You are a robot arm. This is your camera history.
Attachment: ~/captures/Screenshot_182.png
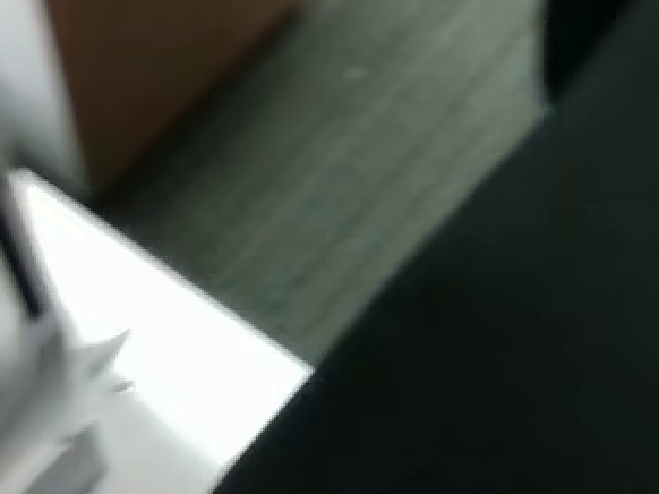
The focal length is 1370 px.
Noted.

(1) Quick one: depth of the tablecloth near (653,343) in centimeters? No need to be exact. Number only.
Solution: 51
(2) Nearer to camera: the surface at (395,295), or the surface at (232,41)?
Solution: surface at (395,295)
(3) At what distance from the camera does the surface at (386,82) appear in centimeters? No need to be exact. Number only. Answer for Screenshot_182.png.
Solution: 142
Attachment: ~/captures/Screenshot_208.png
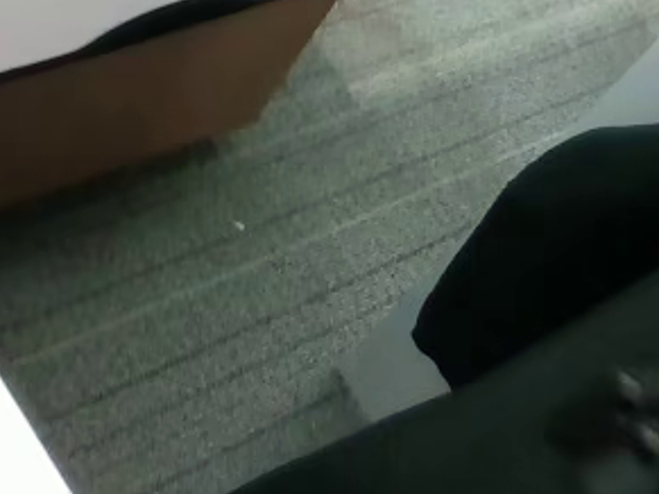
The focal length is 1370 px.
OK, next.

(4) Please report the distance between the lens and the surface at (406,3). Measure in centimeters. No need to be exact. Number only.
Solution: 165
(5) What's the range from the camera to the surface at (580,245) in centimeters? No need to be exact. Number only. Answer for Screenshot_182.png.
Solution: 53
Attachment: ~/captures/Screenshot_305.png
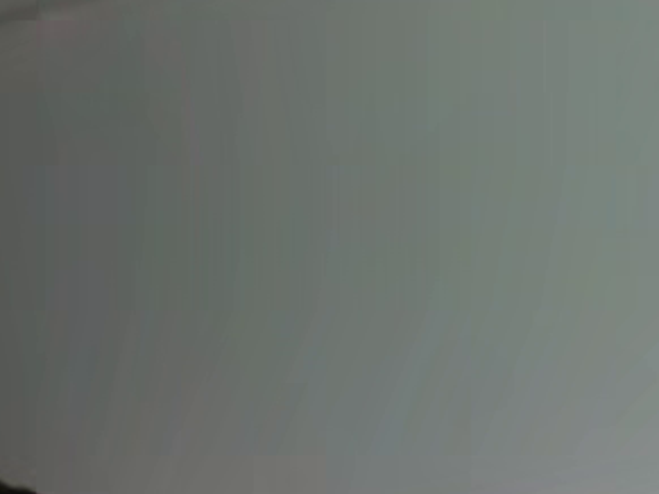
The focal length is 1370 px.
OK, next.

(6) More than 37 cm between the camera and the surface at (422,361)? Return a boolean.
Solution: true
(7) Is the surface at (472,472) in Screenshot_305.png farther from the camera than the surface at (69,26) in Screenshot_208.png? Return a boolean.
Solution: true
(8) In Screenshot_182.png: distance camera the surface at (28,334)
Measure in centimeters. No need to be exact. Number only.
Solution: 85
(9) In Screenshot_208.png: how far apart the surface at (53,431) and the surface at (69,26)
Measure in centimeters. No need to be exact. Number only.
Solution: 102
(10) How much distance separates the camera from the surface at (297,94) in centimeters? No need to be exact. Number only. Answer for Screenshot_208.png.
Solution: 152
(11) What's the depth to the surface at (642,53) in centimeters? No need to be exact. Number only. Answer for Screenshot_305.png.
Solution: 68
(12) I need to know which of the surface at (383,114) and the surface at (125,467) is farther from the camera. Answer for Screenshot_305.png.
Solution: surface at (125,467)
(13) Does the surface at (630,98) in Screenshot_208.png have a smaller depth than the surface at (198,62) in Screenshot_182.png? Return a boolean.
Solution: true
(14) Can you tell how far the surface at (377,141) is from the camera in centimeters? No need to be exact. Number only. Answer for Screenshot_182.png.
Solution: 139
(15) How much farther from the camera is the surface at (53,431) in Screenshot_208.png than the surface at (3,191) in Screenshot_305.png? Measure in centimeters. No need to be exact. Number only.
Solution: 51
